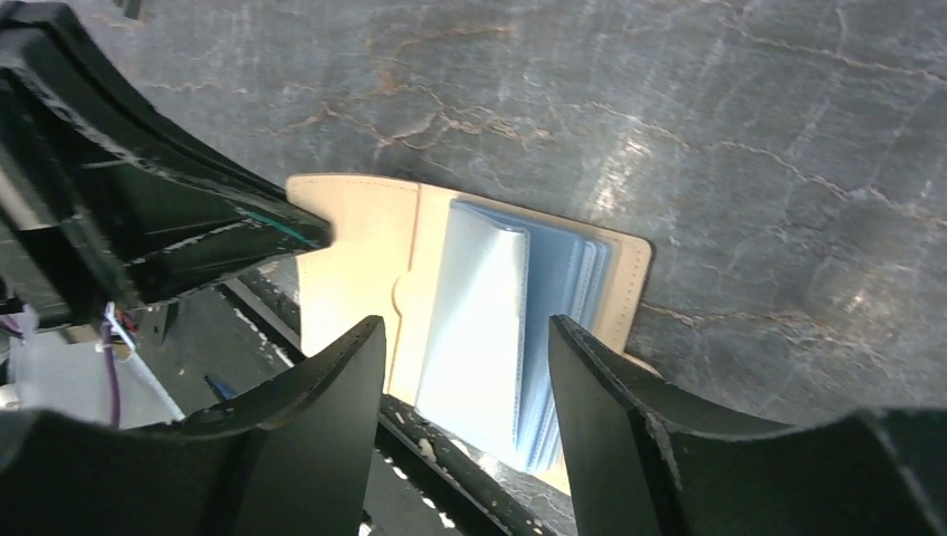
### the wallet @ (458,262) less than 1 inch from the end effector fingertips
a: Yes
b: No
b: No

